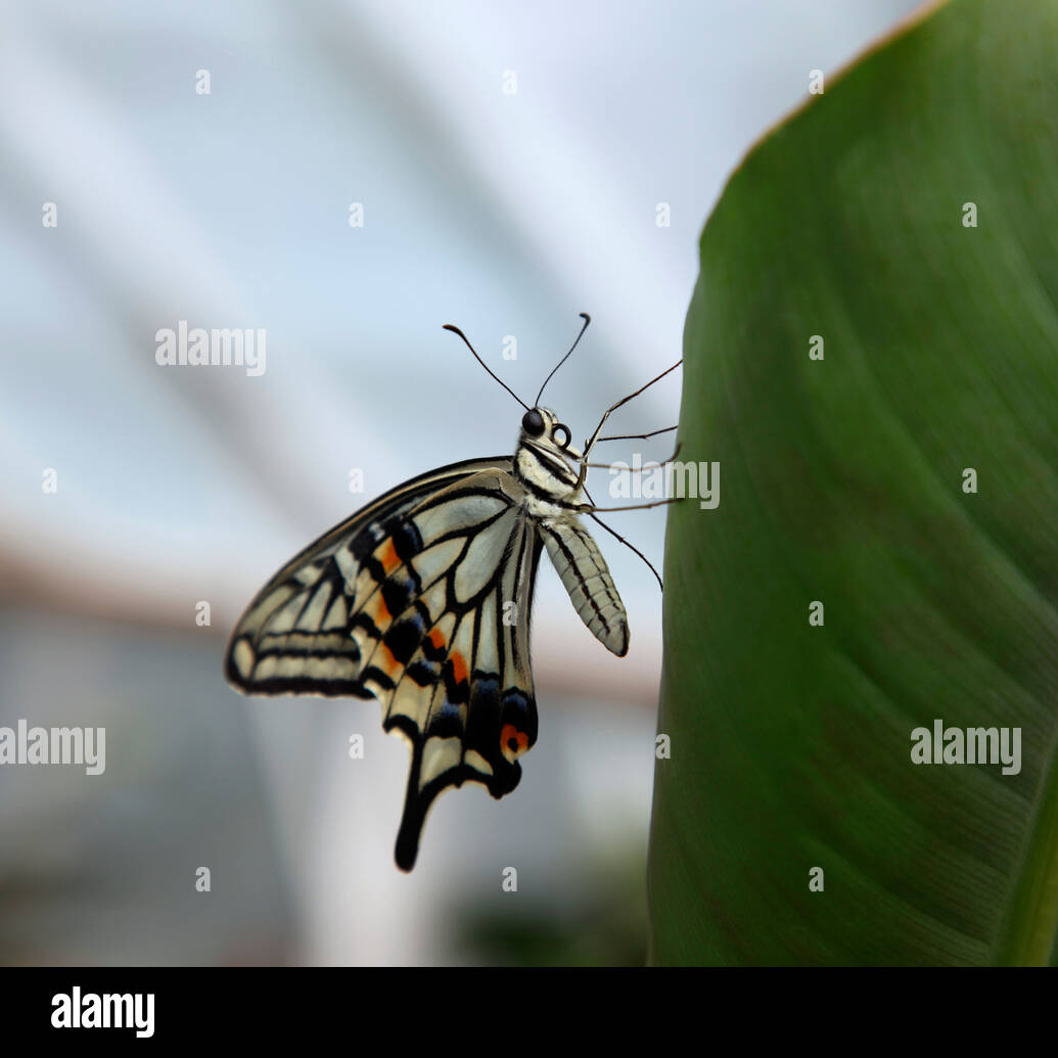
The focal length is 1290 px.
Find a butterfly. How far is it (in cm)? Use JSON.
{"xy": [442, 603], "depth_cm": 16.6}
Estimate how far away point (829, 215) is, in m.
0.10
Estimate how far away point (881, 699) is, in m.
0.11
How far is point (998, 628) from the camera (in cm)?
10.5
